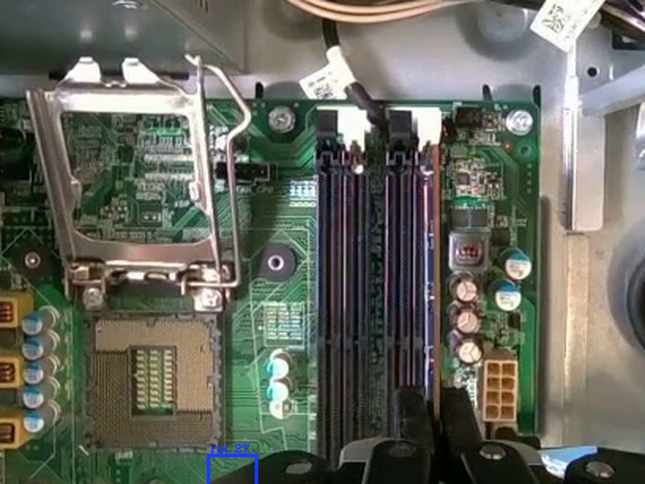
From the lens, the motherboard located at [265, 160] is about 7.5 inches away.
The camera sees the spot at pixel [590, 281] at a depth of 7.8 inches.
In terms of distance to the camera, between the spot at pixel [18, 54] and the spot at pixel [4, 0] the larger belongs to the spot at pixel [18, 54].
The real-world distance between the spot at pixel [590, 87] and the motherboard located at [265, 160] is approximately 4.0 inches.
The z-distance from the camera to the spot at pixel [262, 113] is 7.5 inches.
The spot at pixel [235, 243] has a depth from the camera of 7.5 inches.
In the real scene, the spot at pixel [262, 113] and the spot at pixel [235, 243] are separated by 1.6 inches, point to point.
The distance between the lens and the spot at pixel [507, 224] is 7.3 inches.
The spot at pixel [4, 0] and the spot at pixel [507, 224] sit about 5.4 inches from each other.
